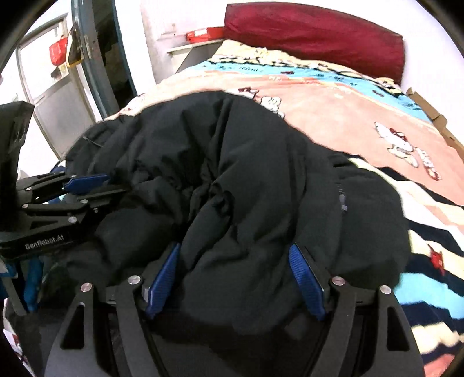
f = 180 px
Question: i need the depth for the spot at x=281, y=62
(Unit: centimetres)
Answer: The camera is 85.7 centimetres from the spot at x=281, y=62.

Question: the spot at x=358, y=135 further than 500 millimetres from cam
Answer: no

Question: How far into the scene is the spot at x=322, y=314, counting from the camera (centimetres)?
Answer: I'd say 5.4 centimetres.

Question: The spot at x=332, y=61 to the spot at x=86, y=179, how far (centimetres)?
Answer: Roughly 148.5 centimetres in a straight line.

